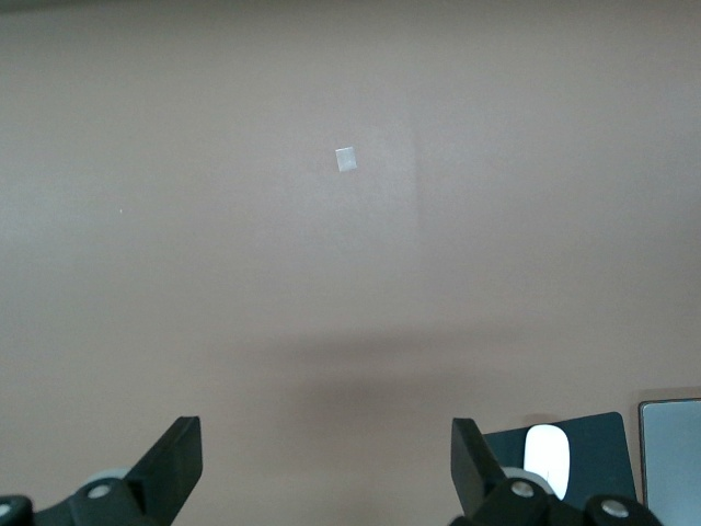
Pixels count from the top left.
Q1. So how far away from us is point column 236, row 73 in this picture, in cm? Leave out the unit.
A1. 57.4

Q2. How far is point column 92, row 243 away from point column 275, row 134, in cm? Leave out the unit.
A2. 30.8

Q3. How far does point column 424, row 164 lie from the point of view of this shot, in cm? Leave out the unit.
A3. 56.8

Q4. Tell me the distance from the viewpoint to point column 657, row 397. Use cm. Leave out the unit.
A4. 57.0

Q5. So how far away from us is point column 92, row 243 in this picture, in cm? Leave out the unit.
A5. 60.6

